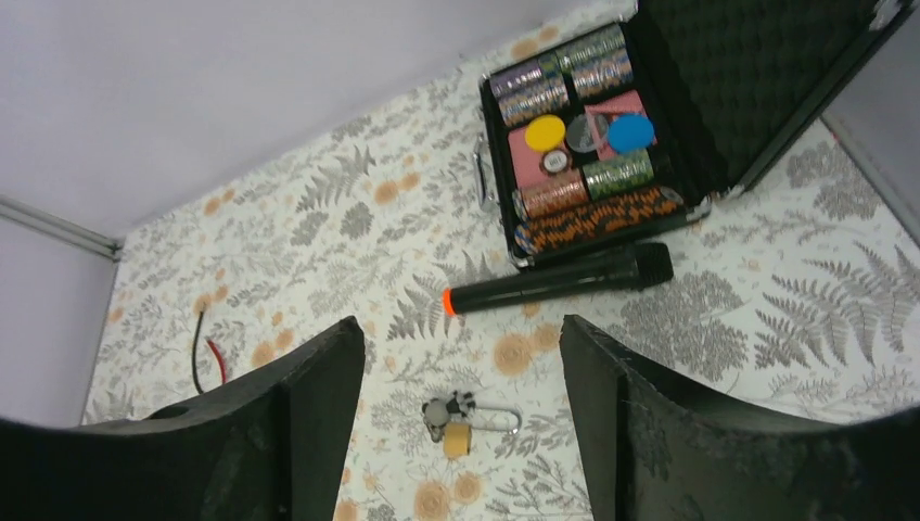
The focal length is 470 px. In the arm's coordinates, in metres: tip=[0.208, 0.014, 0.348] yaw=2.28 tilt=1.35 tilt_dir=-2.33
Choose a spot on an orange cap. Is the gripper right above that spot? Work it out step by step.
Orange cap: at (445, 297)
Spot straight below the gripper: (617, 433)
Offset right in the image ≈ -0.165 m
Offset up in the image ≈ 0.151 m
Image right, in the arm's axes = (cos(yaw), sin(yaw)) = (cos(2.28), sin(2.28)) = (-0.651, 0.759)
Image up, in the arm's axes = (-sin(yaw), cos(yaw)) = (-0.759, -0.651)
Move = offset right × image right + offset up × image up = -0.165 × (-0.651, 0.759) + 0.151 × (-0.759, -0.651) = (-0.007, -0.224) m
New position = tip + move = (0.208, 0.014) + (-0.007, -0.224) = (0.201, -0.210) m
Distance to move = √((-0.007)² + (-0.224)²) = 0.224 m
Lined up (within 0.02 m)? 0.224 ≥ 0.02, so no
